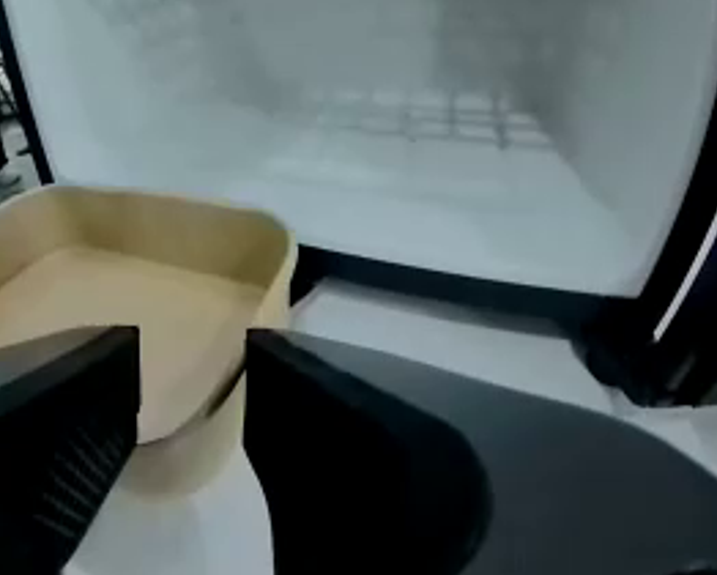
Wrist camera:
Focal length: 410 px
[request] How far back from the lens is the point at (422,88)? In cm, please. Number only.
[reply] 35.8
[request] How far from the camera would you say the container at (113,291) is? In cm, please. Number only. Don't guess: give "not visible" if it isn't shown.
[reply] 17.0
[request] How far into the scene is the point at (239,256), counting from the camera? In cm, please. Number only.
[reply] 16.9
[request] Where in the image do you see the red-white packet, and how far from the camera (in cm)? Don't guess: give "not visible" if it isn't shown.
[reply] not visible
